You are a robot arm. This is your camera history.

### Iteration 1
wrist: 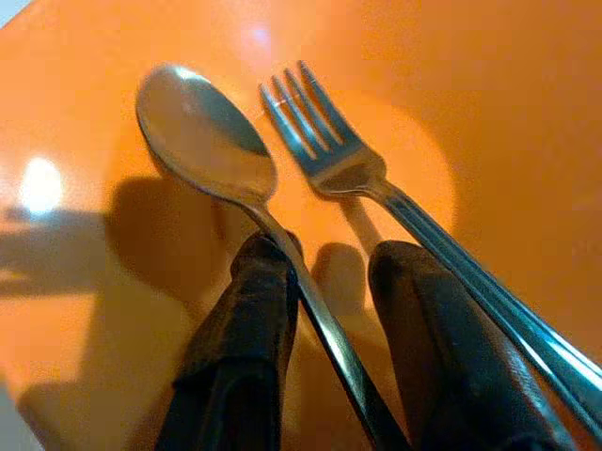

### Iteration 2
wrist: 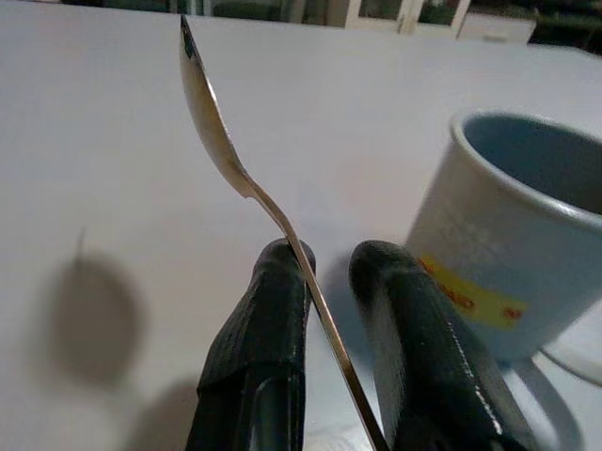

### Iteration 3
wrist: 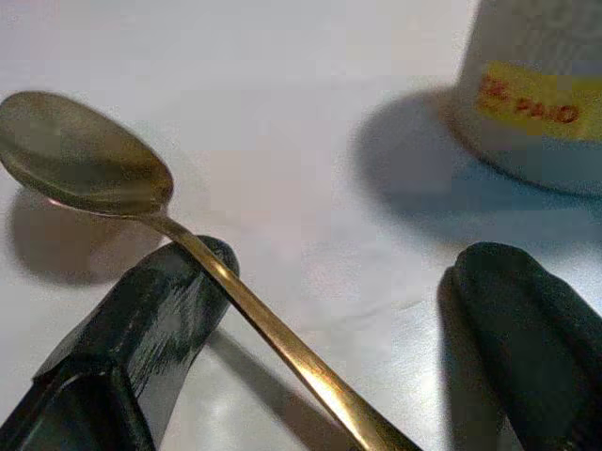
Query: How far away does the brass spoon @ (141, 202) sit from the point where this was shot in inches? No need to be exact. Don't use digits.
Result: Four inches.
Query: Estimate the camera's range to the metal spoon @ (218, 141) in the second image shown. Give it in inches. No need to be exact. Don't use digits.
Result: Four inches.
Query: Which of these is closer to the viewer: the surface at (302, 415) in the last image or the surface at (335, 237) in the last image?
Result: The surface at (302, 415) in the last image.
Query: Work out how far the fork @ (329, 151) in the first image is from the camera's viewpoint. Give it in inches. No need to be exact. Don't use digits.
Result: Six inches.
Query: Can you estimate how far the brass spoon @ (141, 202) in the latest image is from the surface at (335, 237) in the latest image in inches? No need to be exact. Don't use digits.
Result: Two inches.
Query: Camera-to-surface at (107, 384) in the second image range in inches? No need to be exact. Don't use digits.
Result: Five inches.
